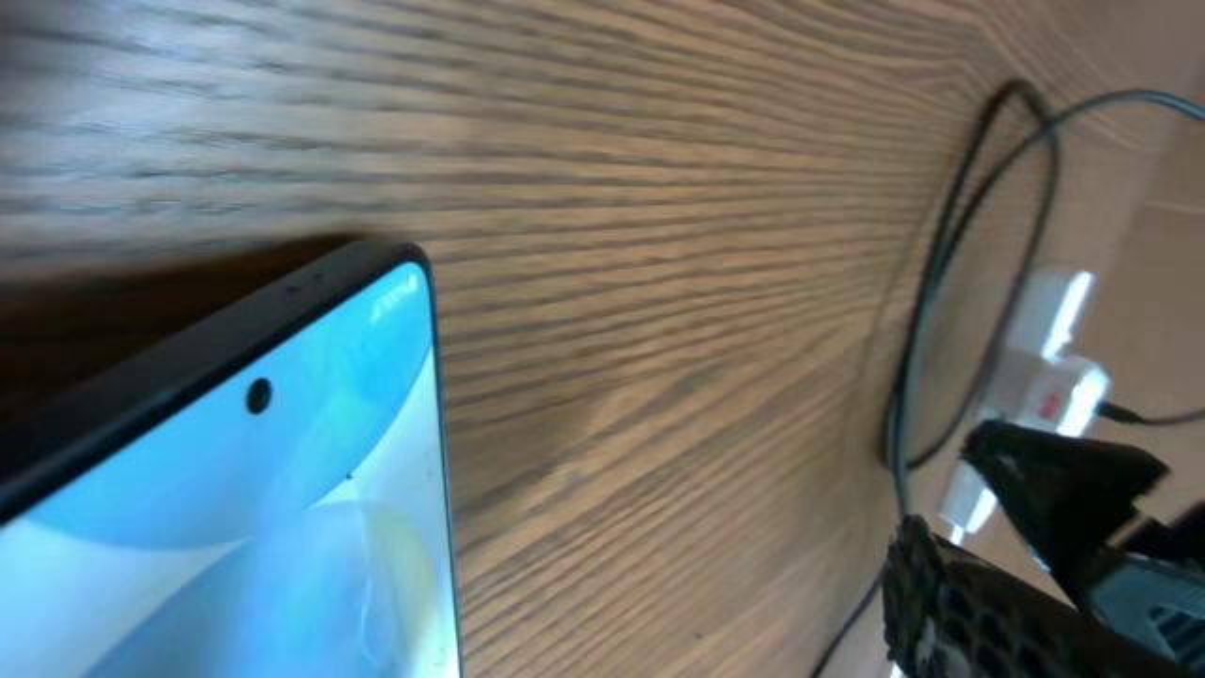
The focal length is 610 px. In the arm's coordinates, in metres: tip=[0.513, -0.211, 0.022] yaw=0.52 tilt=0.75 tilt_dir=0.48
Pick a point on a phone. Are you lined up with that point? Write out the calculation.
Phone: pixel (228, 516)
Where the gripper would land, going straight down: (478, 453)
Error right in the picture: about -0.043 m
Error up in the picture: about 0.028 m (as if seen from straight overhead; perspective puts the point's pixel below the landing spot)
Picture right, in the arm's axes = (cos(yaw), sin(yaw)) = (cos(0.52), sin(0.52)) = (0.868, 0.497)
Picture up, in the arm's axes = (-sin(yaw), cos(yaw)) = (-0.497, 0.868)
Move = error right * picture right + error up * picture up = -0.043 * (0.868, 0.497) + 0.028 * (-0.497, 0.868) = (-0.051, 0.003) m
Target = tip + move = (0.513, -0.211) + (-0.051, 0.003) = (0.462, -0.208) m
Distance to move = sqrt((-0.051)^2 + 0.003^2) = 0.051 m
Lined up (within 0.02 m)? 0.051 >= 0.02, so no
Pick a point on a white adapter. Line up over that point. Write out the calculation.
White adapter: pixel (1044, 394)
Where the gripper would land, going straight down: (478, 453)
Error right in the picture: about 0.401 m
Error up in the picture: about -0.142 m (as if seen from straight overhead; perspective puts the point's pixel above the landing spot)
Picture right, in the arm's axes = (cos(yaw), sin(yaw)) = (cos(0.52), sin(0.52)) = (0.868, 0.497)
Picture up, in the arm's axes = (-sin(yaw), cos(yaw)) = (-0.497, 0.868)
Move = error right * picture right + error up * picture up = 0.401 * (0.868, 0.497) + (-0.142) * (-0.497, 0.868) = (0.419, 0.076) m
Target = tip + move = (0.513, -0.211) + (0.419, 0.076) = (0.932, -0.135) m
Distance to move = sqrt(0.419^2 + 0.076^2) = 0.426 m
Lined up before moving (within 0.02 m)? 0.426 >= 0.02, so no
